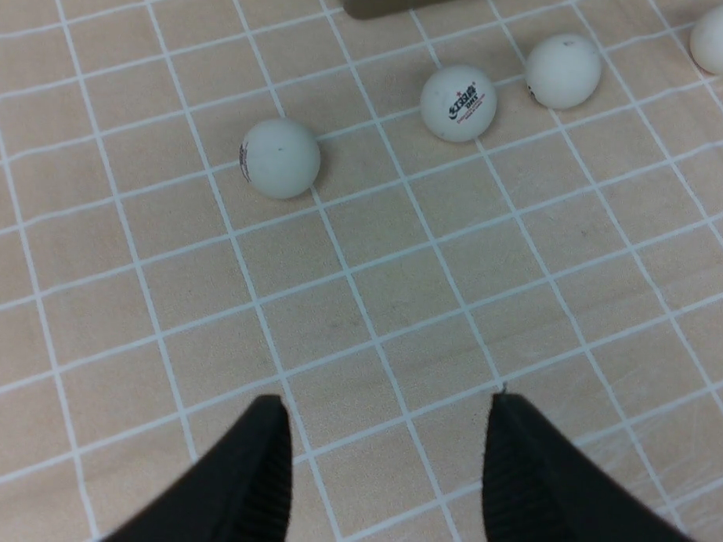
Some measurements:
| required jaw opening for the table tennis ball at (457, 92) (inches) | 1.5 |
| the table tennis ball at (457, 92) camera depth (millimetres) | 357 |
